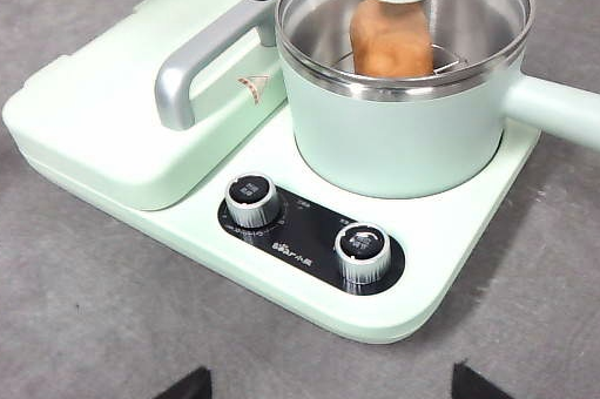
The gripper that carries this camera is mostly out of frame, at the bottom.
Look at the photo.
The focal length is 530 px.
the orange-brown potato located at (391, 39) lateral offset from jaws:
right: 37mm
end effector approach distance the orange-brown potato located at (391, 39):
247mm
the steamer located at (397, 122) from gripper fingertips:
213mm
